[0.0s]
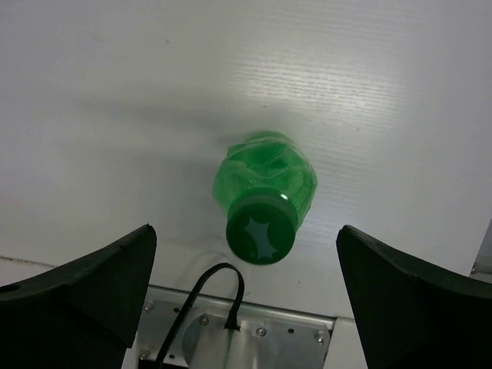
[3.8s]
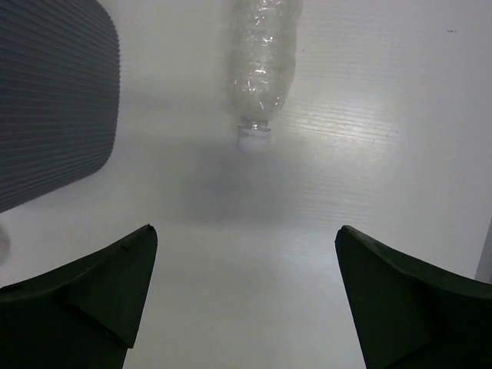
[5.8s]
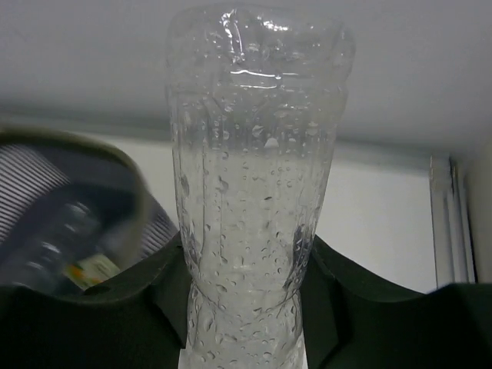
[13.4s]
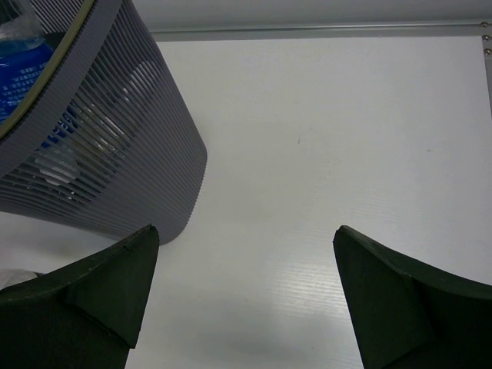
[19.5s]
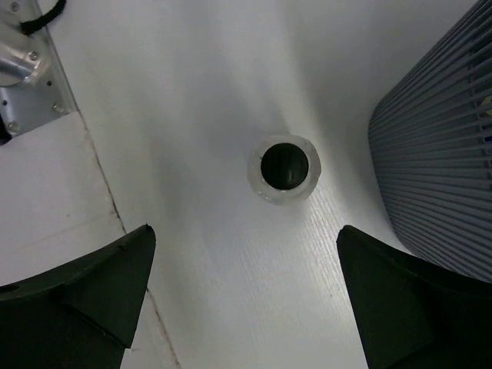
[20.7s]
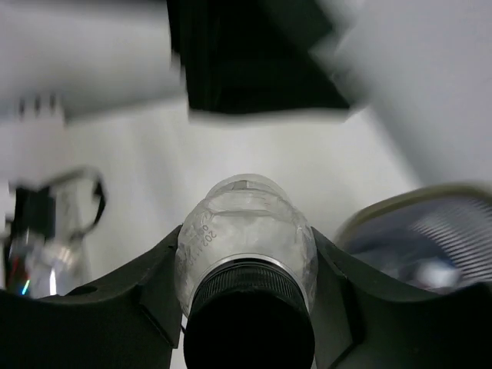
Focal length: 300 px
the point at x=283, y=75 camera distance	131 mm.
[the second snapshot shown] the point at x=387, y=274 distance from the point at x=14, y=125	221 mm.
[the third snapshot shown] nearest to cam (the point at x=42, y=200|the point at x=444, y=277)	The point at x=42, y=200.
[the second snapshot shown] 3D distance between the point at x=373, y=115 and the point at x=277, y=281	213 mm.
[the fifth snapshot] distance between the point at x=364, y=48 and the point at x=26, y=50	376 mm.
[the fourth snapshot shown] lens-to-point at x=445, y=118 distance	442 mm.
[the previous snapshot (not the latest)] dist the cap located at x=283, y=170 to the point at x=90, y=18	322 mm.
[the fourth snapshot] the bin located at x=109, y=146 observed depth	252 mm.
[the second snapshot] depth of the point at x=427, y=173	318 mm.
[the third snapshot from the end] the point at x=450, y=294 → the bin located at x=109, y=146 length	255 mm.
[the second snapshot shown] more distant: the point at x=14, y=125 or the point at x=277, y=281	The point at x=277, y=281.
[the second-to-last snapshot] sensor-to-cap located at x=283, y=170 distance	185 mm.
